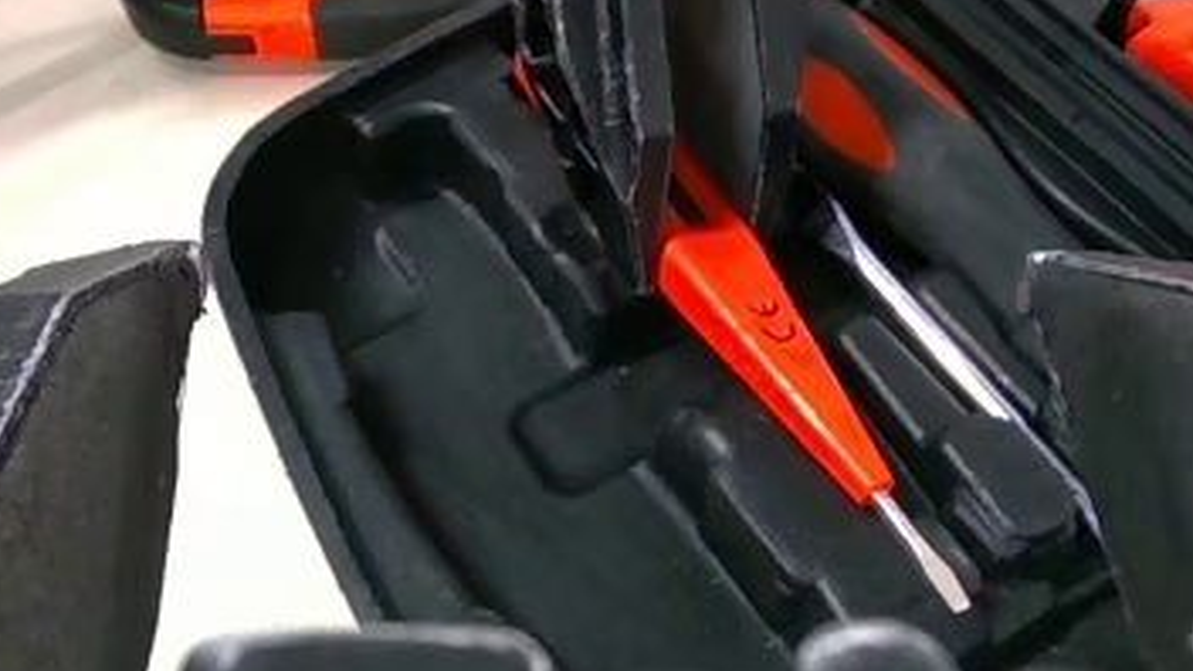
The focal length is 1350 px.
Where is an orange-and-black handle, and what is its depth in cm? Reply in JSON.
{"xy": [893, 137], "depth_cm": 22.8}
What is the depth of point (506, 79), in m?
0.25
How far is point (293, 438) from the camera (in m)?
0.20
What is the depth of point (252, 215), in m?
0.23
